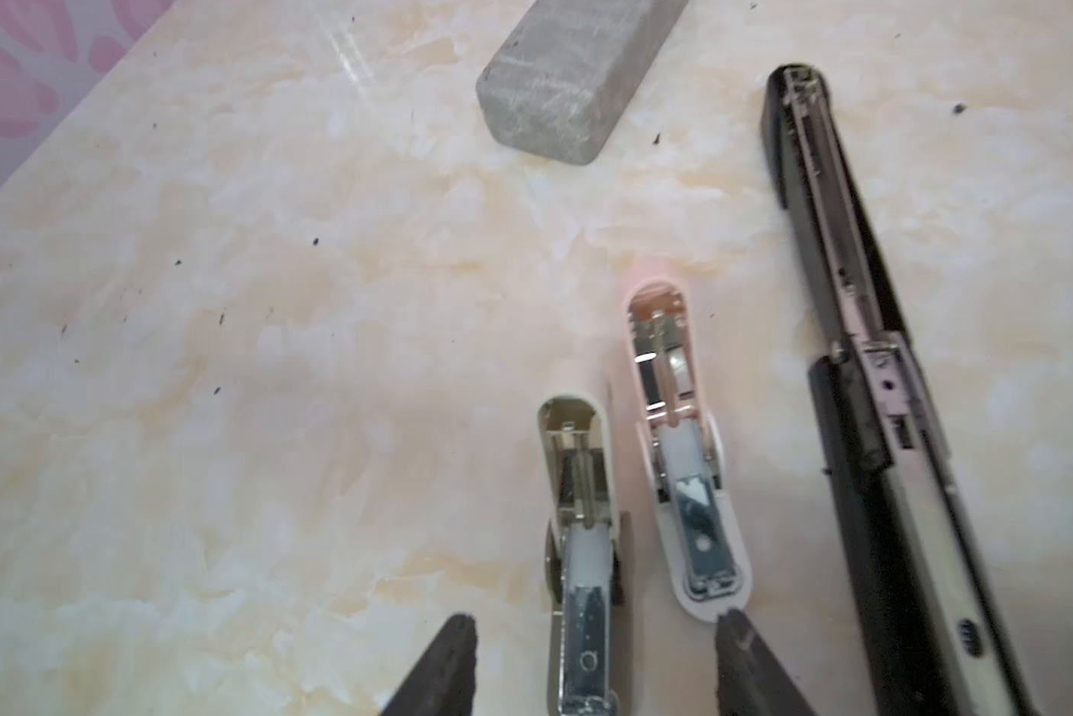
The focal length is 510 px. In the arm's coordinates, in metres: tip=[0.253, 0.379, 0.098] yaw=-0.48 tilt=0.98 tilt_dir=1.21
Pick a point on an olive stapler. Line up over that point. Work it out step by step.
Olive stapler: at (582, 604)
Going straight down, the gripper lands at: (631, 645)
Gap right in the picture ≈ -0.014 m
Gap up in the picture ≈ 0.011 m
Picture right, in the arm's axes = (cos(yaw), sin(yaw)) = (cos(-0.48), sin(-0.48)) = (0.887, -0.462)
Picture up, in the arm's axes = (-sin(yaw), cos(yaw)) = (0.462, 0.887)
Move = gap right · picture right + gap up · picture up = -0.014 · (0.887, -0.462) + 0.011 · (0.462, 0.887) = (-0.007, 0.016) m
Target = tip + move = (0.253, 0.379) + (-0.007, 0.016) = (0.246, 0.395) m
Distance to move = √((-0.007)² + 0.016²) = 0.017 m
Lined up before the move (within 0.02 m)? 0.017 < 0.02, so yes
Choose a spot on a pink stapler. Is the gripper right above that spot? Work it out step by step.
Pink stapler: at (689, 494)
Going straight down, the gripper lands at: (631, 645)
Gap right in the picture ≈ 0.023 m
Gap up in the picture ≈ 0.042 m
Picture right, in the arm's axes = (cos(yaw), sin(yaw)) = (cos(-0.48), sin(-0.48)) = (0.887, -0.462)
Picture up, in the arm's axes = (-sin(yaw), cos(yaw)) = (0.462, 0.887)
Move = gap right · picture right + gap up · picture up = 0.023 · (0.887, -0.462) + 0.042 · (0.462, 0.887) = (0.040, 0.027) m
Target = tip + move = (0.253, 0.379) + (0.040, 0.027) = (0.293, 0.406) m
Distance to move = √(0.040² + 0.027²) = 0.048 m
Lined up (within 0.02 m)? 0.048 ≥ 0.02, so no
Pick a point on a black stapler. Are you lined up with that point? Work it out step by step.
Black stapler: at (861, 334)
Going straight down, the gripper lands at: (631, 645)
Gap right in the picture ≈ 0.088 m
Gap up in the picture ≈ 0.091 m
Picture right, in the arm's axes = (cos(yaw), sin(yaw)) = (cos(-0.48), sin(-0.48)) = (0.887, -0.462)
Picture up, in the arm's axes = (-sin(yaw), cos(yaw)) = (0.462, 0.887)
Move = gap right · picture right + gap up · picture up = 0.088 · (0.887, -0.462) + 0.091 · (0.462, 0.887) = (0.120, 0.040) m
Target = tip + move = (0.253, 0.379) + (0.120, 0.040) = (0.373, 0.419) m
Distance to move = √(0.120² + 0.040²) = 0.126 m
Lined up (within 0.02 m)? 0.126 ≥ 0.02, so no
